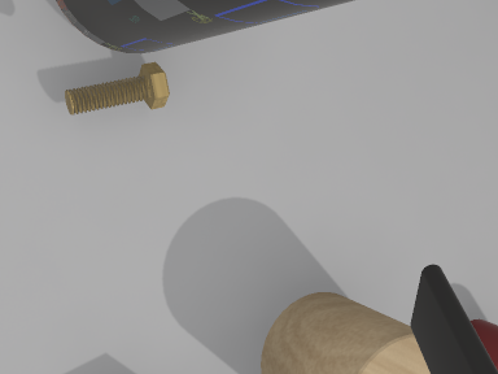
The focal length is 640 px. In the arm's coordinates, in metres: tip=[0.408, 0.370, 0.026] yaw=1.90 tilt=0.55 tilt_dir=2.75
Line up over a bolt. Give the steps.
Bolt: pixel (122, 91)
Going straight down, the gripper lands at: (105, 235)
Offset right in the image ≈ 0.004 m
Offset up in the image ≈ 0.046 m
Image right, in the arm's axes = (cos(yaw), sin(yaw)) = (cos(1.90), sin(1.90)) = (-0.323, 0.946)
Image up, in the arm's axes = (-sin(yaw), cos(yaw)) = (-0.946, -0.323)
Move = offset right · image right + offset up · image up = 0.004 · (-0.323, 0.946) + 0.046 · (-0.946, -0.323) = (-0.045, -0.011) m
Goal = tip + move = (0.408, 0.370) + (-0.045, -0.011) = (0.363, 0.359) m
Length of the move = √((-0.045)² + (-0.011)²) = 0.046 m
Already lined up (within 0.02 m)? 0.046 ≥ 0.02, so no
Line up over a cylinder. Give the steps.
Cylinder: pixel (345, 361)
Going straight down, the gripper lands at: (105, 235)
Offset right in the image ≈ 0.064 m
Offset up in the image ≈ -0.037 m
Image right, in the arm's axes = (cos(yaw), sin(yaw)) = (cos(1.90), sin(1.90)) = (-0.323, 0.946)
Image up, in the arm's axes = (-sin(yaw), cos(yaw)) = (-0.946, -0.323)
Move = offset right · image right + offset up · image up = 0.064 · (-0.323, 0.946) + (-0.037) · (-0.946, -0.323) = (0.014, 0.072) m
Goal = tip + move = (0.408, 0.370) + (0.014, 0.072) = (0.422, 0.442) m
Length of the move = √(0.014² + 0.072²) = 0.073 m
Already lined up (within 0.02 m)? 0.073 ≥ 0.02, so no
